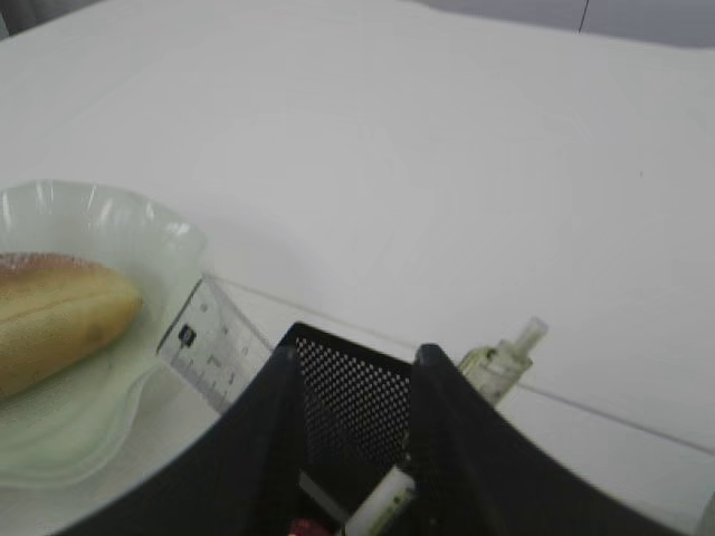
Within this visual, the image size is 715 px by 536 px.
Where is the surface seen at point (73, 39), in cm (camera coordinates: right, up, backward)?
(-34.4, 25.0, -66.5)

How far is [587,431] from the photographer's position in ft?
0.91

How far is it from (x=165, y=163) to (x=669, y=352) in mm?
390

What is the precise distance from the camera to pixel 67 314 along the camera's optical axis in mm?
274

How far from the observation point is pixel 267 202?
0.42m

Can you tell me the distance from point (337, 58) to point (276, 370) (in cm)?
57.7

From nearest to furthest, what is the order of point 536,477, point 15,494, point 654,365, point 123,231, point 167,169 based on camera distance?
point 536,477
point 15,494
point 654,365
point 123,231
point 167,169

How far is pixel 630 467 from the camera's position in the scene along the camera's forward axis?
0.862 ft

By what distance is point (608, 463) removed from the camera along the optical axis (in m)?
0.26

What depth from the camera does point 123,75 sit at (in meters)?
0.59

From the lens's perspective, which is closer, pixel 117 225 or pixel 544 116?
pixel 117 225

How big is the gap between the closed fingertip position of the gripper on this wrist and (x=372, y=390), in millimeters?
76

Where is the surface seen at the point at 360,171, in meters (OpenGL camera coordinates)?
(0.001, 0.063, -0.454)

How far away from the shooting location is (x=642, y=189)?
1.429 ft

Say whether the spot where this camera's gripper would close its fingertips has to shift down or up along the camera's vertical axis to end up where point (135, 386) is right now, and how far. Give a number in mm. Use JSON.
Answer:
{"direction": "down", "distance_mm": 36}

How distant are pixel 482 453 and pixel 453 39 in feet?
2.19

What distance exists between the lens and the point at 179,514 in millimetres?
64

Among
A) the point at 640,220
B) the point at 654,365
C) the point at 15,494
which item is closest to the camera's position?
the point at 15,494

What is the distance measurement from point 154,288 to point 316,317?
96 millimetres

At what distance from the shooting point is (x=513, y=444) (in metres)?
0.08

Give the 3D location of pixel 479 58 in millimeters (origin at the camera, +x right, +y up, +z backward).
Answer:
(138, 216, -631)

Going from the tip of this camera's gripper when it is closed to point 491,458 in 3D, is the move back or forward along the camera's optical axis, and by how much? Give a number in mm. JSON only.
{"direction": "back", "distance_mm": 45}

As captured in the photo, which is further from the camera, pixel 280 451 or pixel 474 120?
pixel 474 120

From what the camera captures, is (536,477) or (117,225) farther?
(117,225)

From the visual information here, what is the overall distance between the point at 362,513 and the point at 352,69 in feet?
1.69

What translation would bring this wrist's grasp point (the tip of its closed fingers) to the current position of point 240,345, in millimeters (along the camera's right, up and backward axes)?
(-35, -5, -47)

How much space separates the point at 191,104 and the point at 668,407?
46.9 centimetres
